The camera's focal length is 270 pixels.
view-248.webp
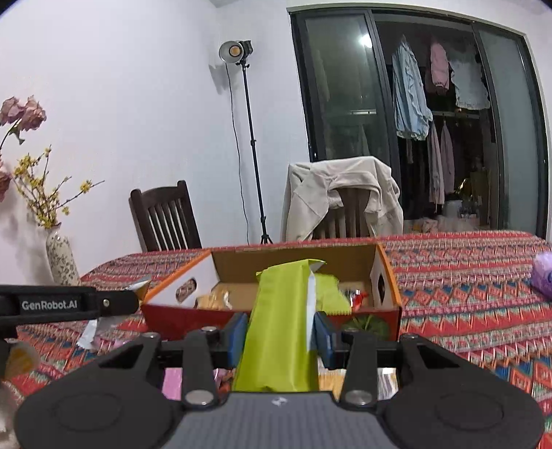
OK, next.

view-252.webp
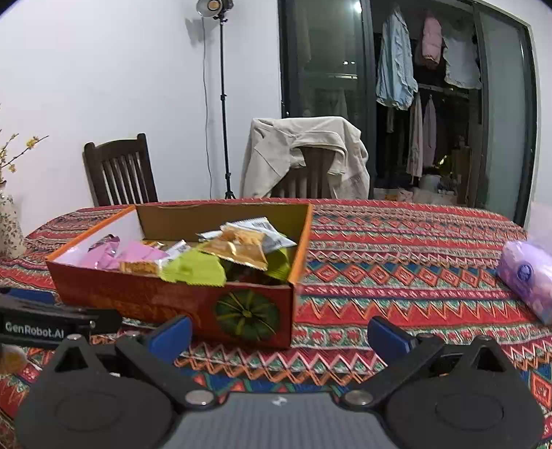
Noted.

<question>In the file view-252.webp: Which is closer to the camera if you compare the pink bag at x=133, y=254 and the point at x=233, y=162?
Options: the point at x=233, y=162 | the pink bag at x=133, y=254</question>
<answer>the pink bag at x=133, y=254</answer>
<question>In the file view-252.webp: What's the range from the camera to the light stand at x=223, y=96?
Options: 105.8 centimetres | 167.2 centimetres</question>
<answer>167.2 centimetres</answer>
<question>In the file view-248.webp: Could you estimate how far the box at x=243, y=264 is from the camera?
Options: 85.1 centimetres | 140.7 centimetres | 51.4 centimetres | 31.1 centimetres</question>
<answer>51.4 centimetres</answer>
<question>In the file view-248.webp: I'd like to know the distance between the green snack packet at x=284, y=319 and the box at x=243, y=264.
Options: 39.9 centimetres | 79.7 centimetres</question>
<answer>39.9 centimetres</answer>
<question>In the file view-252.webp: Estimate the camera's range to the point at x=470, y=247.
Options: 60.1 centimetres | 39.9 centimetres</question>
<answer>39.9 centimetres</answer>
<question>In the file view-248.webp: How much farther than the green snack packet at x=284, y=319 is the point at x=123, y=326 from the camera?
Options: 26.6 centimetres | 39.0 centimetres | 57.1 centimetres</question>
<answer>26.6 centimetres</answer>
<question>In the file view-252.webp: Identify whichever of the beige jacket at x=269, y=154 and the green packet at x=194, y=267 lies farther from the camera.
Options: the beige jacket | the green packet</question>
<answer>the beige jacket</answer>
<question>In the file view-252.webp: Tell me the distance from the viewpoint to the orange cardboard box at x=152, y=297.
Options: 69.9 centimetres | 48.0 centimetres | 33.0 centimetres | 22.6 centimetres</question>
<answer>22.6 centimetres</answer>
